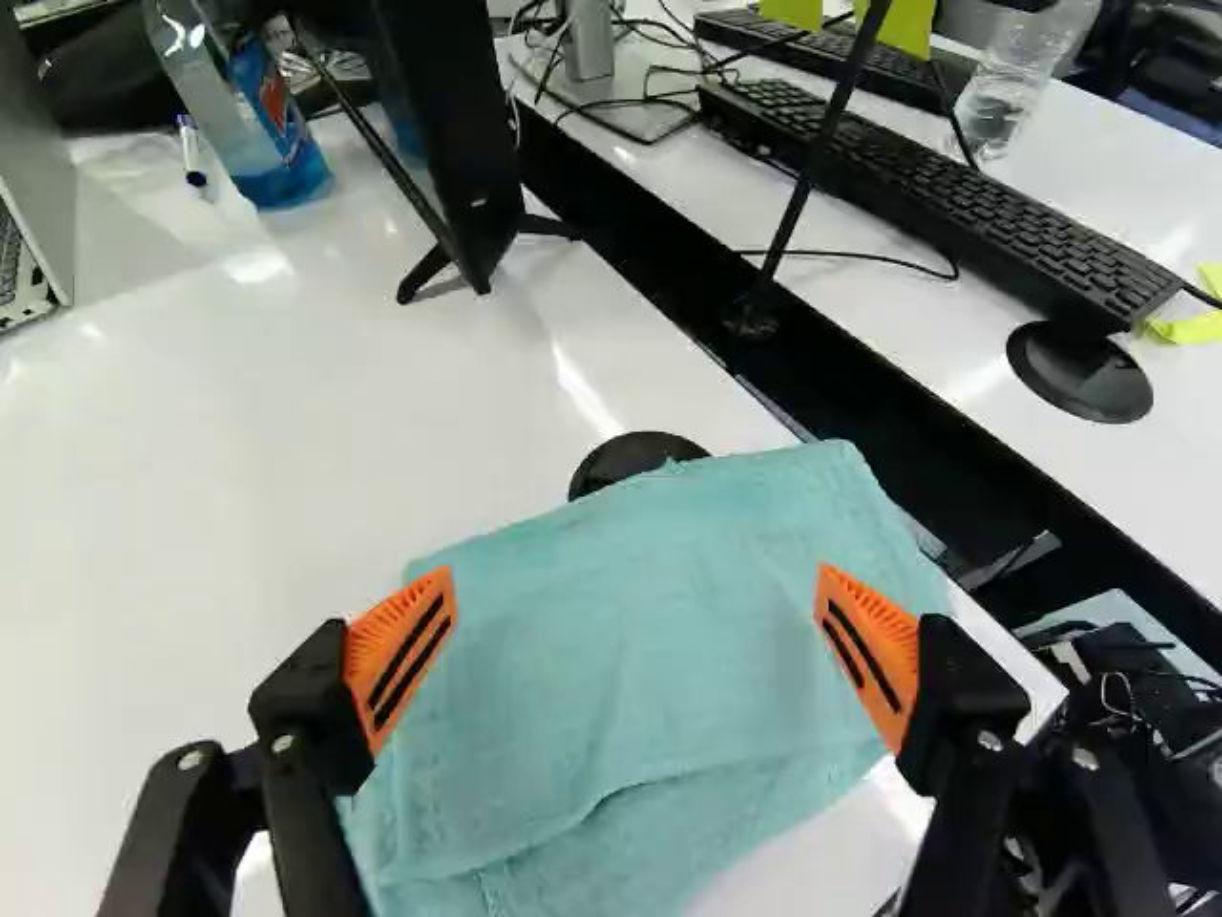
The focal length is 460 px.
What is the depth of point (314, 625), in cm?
21.4
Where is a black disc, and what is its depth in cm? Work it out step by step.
Location: (638, 455)
Edge pixels: (572, 476), (686, 438)
Span in the image = sqrt((686 - 572)^2 + (476 - 438)^2) = 120 px
Physical span: about 7.0 cm
Distance = focal length * physical span / span in the image = 460 * 7.0 / 120 = 26.8 cm
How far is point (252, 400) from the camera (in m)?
0.29
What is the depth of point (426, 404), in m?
0.29
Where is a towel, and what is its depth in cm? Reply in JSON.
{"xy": [631, 650], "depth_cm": 18.2}
